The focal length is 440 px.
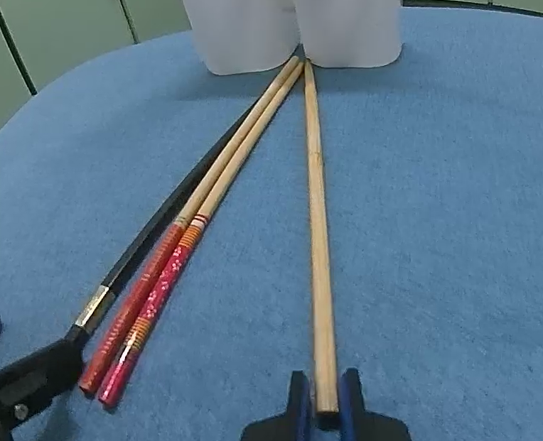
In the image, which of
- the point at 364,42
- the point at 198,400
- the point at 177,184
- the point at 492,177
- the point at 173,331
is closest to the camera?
the point at 198,400

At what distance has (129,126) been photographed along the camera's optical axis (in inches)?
11.37

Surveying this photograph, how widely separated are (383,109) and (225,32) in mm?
124

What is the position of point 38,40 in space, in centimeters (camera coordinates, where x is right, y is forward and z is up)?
(-81.3, 126.0, 63.9)

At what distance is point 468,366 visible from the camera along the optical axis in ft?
0.388

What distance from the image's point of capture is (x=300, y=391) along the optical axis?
0.353 feet

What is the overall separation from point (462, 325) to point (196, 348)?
0.091 meters

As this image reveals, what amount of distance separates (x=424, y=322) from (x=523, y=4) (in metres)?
2.042

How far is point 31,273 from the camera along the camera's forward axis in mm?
203

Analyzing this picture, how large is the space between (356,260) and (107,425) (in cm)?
10.9

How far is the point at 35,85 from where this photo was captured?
4.298 feet

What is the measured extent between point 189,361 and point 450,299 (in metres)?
0.093

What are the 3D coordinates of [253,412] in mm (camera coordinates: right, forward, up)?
(-7, 125, -59)

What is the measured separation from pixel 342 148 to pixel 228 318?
0.104 m

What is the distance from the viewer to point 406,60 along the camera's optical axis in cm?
27.2

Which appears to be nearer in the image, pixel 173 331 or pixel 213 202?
pixel 173 331

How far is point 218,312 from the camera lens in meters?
0.157

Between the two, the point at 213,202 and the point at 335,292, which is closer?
the point at 335,292

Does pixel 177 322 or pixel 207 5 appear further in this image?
pixel 207 5

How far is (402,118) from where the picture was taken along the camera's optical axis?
0.221 metres

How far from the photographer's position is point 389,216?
0.171 meters

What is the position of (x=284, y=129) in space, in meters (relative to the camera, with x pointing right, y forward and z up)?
(0.007, 0.236, 0.050)

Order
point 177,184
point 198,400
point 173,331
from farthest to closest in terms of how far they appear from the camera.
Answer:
point 177,184
point 173,331
point 198,400
